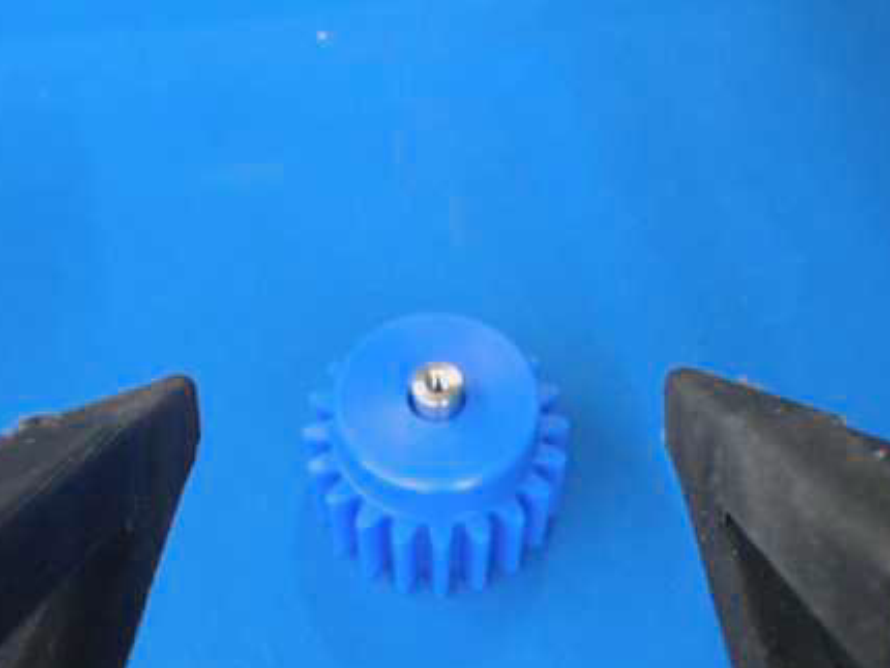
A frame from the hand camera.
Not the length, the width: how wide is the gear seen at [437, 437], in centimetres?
6.6 cm

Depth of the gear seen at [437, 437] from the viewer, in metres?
0.307 m

